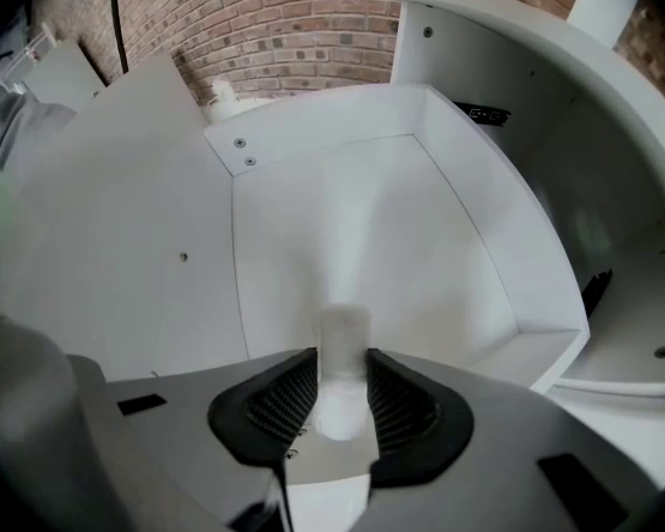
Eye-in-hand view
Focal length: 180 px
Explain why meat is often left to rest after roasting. Resting lets the juices settle back through the meat, so less runs out when it is carved.
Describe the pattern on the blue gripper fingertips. The gripper fingertips are black rather than blue, and they have a ridged texture.
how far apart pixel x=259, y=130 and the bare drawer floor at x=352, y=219 16.4 cm
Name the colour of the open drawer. The open drawer is white.
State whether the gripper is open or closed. Partly open, around a white object.
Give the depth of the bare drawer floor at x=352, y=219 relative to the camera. 20.0 cm
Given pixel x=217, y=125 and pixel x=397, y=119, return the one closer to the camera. pixel x=217, y=125
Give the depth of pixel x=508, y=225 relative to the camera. 13.1 cm
